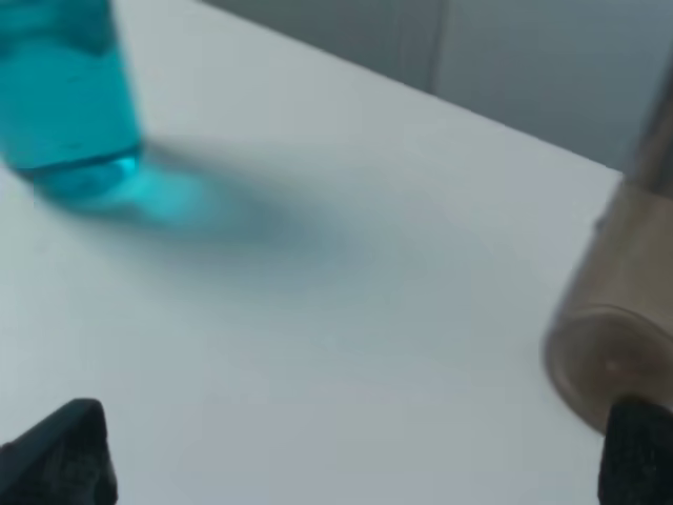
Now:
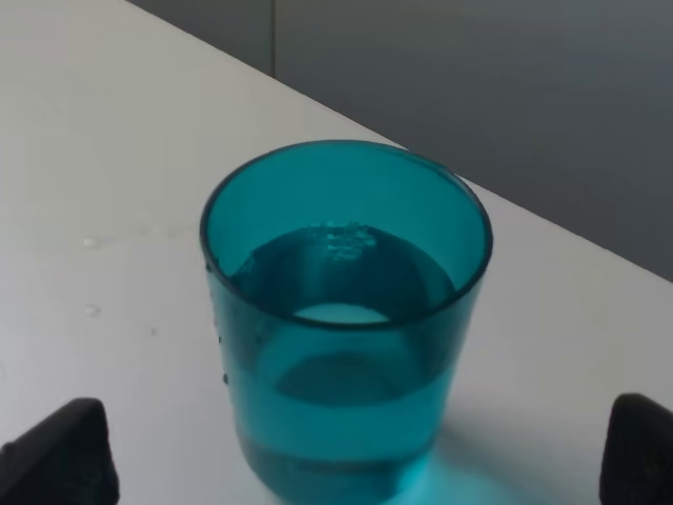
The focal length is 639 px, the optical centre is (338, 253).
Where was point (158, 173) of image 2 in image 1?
out of view
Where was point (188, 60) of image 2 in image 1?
out of view
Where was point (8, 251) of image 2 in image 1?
out of view
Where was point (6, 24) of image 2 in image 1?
out of view
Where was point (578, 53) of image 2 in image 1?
out of view
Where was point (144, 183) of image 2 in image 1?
out of view
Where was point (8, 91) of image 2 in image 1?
out of view
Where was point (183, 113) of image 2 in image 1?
out of view
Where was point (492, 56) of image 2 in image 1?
out of view
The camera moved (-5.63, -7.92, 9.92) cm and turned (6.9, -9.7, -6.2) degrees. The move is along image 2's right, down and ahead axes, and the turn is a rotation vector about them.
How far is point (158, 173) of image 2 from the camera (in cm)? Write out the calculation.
In image 1: out of view, so can't triangulate
Depth ≈ 34.0 cm
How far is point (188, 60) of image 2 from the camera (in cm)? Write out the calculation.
In image 1: out of view, so can't triangulate
Depth ≈ 41.7 cm
